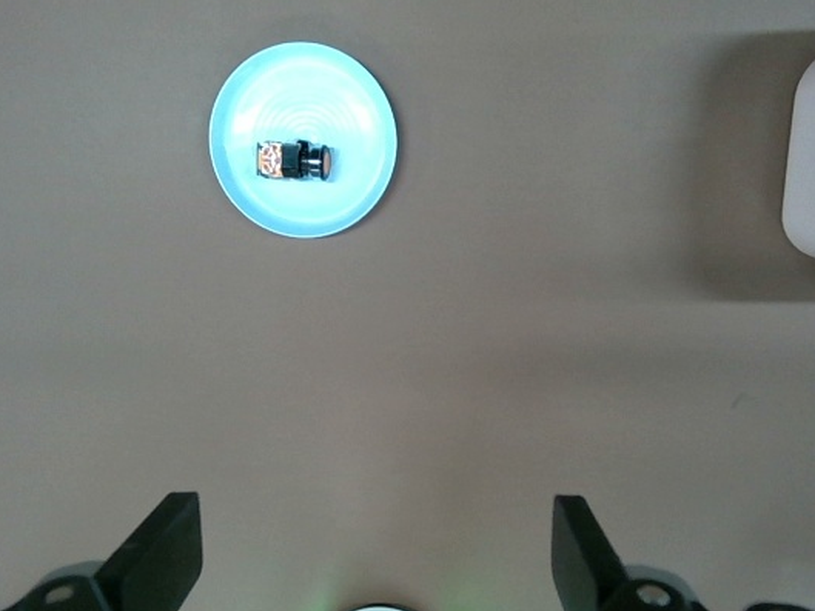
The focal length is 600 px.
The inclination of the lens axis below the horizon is 77 deg.
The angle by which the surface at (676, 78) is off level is 0 deg.
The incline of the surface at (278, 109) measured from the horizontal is 2 deg.
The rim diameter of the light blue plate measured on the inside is 17 centimeters.
